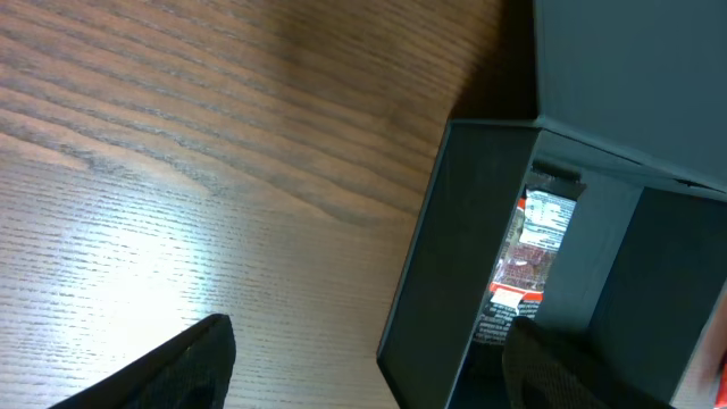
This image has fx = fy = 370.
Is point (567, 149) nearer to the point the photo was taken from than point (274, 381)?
Yes
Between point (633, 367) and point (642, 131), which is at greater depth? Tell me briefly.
Farther: point (633, 367)
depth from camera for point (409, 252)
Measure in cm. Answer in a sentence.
That's 25.9 centimeters.
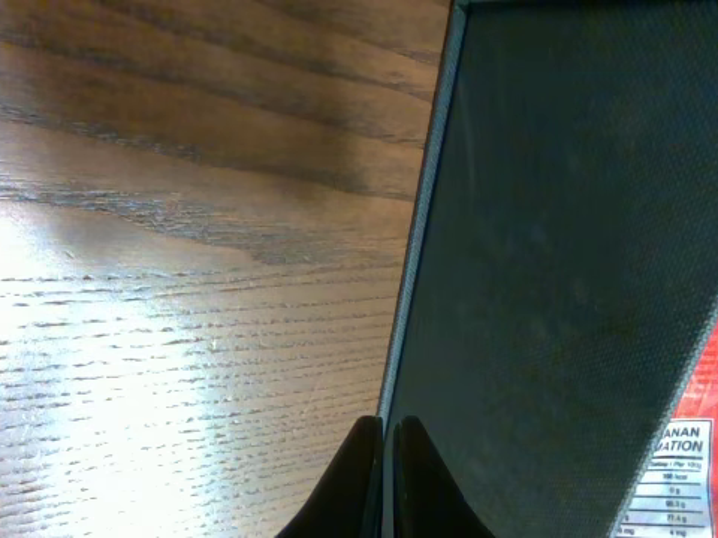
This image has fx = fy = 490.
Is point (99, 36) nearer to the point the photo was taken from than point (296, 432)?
Yes
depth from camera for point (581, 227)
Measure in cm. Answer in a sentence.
That's 8.1 centimeters.
